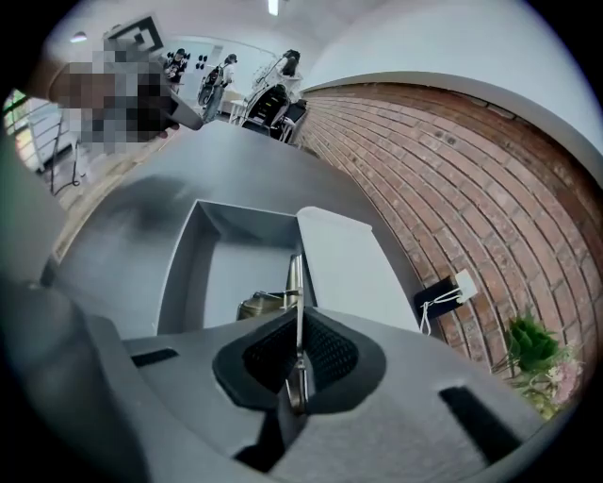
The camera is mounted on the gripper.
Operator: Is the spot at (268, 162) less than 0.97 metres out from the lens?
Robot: Yes.
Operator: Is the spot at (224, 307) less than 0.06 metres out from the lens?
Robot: No.
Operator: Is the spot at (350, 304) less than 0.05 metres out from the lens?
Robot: No.
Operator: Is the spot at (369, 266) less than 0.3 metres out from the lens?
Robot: Yes.
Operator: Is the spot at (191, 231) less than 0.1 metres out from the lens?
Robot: No.
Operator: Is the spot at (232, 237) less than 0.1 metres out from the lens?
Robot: No.
